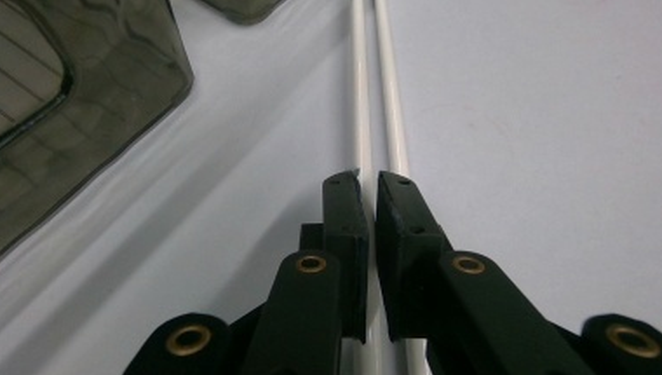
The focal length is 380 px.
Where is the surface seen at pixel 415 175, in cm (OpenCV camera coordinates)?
(2.8, -0.4, 12.5)

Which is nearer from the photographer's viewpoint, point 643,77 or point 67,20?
point 67,20

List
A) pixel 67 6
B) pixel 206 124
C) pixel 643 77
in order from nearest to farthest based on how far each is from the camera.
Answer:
pixel 67 6 < pixel 206 124 < pixel 643 77

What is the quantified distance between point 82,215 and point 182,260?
0.034 m

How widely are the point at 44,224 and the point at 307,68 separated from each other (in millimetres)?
98

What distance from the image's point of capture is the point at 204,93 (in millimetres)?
133

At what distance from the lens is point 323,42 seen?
14.7 cm

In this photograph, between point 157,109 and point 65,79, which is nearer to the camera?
point 65,79

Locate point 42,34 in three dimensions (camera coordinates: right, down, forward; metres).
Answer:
(-0.061, -0.032, 0.078)

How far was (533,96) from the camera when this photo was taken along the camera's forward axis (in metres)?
0.142

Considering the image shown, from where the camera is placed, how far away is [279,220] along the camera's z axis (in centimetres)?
11.6

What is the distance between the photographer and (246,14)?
0.466ft

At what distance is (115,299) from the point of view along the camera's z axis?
10.4 cm

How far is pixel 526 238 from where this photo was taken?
0.119 metres

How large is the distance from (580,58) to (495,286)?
0.446ft

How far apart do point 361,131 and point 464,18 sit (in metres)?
0.075

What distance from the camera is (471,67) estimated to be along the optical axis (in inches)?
5.76

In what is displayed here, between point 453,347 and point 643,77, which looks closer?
point 453,347

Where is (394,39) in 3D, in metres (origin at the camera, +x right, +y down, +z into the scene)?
(0.026, -0.060, 0.150)

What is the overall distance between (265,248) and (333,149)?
1.58 inches

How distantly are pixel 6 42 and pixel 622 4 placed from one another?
0.225 meters

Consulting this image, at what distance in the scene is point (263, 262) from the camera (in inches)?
4.36

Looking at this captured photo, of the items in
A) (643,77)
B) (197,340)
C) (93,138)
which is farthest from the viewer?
(643,77)
